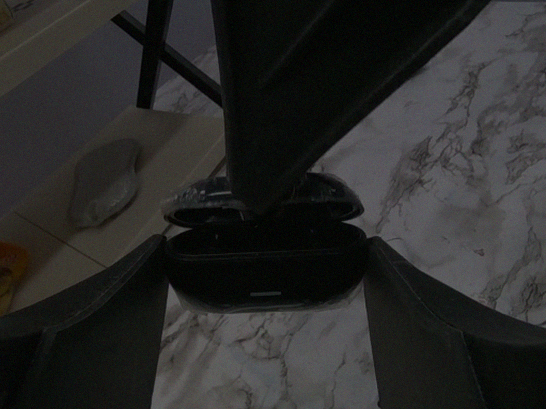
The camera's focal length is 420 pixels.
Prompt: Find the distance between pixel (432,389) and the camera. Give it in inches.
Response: around 3.0 inches

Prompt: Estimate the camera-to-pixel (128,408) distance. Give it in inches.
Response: around 4.1 inches

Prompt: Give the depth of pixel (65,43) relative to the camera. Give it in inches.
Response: around 13.5 inches

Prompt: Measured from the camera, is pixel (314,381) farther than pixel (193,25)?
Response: no

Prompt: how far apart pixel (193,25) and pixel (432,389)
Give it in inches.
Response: around 31.6 inches

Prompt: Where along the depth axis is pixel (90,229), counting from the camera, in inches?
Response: around 19.1 inches

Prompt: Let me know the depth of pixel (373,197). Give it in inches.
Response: around 16.3 inches

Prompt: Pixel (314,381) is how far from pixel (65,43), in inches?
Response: around 13.2 inches

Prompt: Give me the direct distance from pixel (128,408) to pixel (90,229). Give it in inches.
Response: around 16.5 inches

